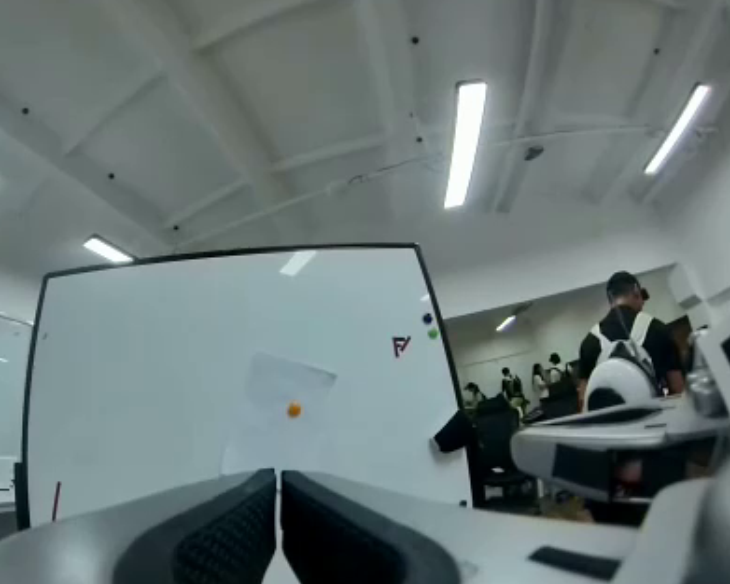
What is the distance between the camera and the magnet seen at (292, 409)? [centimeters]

63.0

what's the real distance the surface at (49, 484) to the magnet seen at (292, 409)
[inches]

27.5

